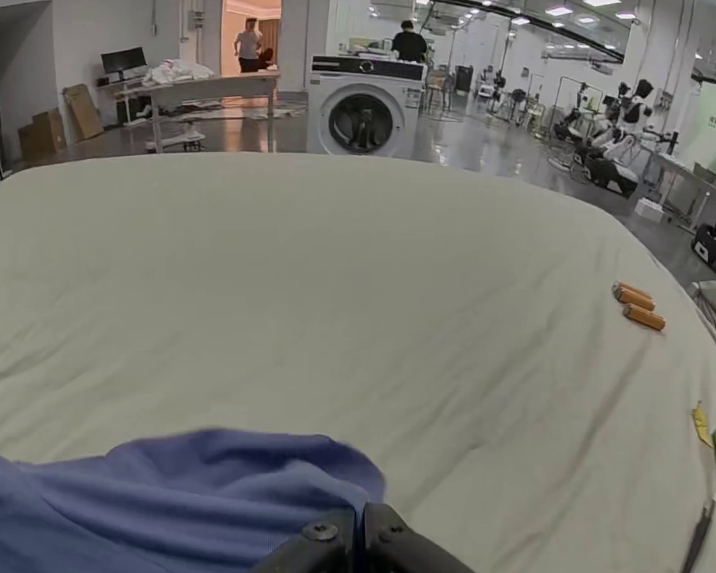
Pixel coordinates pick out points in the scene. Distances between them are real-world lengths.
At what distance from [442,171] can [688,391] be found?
0.713m

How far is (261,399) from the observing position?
0.925 ft

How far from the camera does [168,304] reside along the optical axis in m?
0.373

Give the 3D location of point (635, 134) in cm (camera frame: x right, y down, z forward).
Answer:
(332.0, -204.2, 339.7)

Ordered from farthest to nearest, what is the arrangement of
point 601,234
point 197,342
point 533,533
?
point 601,234 → point 197,342 → point 533,533

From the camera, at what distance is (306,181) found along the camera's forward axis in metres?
0.716

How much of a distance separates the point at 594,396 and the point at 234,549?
13.73 inches

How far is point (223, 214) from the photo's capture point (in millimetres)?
569

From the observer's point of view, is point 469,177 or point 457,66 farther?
point 457,66

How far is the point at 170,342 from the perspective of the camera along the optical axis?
1.073 ft

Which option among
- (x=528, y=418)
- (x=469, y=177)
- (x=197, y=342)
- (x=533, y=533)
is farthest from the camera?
(x=469, y=177)

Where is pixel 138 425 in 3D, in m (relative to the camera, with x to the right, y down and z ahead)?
(-0.183, 0.106, 0.248)

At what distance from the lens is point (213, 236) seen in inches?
19.93

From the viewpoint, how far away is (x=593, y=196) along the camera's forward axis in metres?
3.442

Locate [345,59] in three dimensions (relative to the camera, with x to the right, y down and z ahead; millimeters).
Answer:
(-71, -1208, 1705)

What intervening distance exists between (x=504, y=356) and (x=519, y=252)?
10.34 inches

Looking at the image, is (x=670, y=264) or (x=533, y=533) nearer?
(x=533, y=533)

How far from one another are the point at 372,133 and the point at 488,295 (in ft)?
6.081

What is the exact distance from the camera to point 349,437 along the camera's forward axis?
0.258 m

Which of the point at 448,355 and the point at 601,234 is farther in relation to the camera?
the point at 601,234

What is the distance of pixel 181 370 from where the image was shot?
30.0cm

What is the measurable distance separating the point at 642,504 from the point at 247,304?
43.5 cm

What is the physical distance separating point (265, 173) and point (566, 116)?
8.093 meters
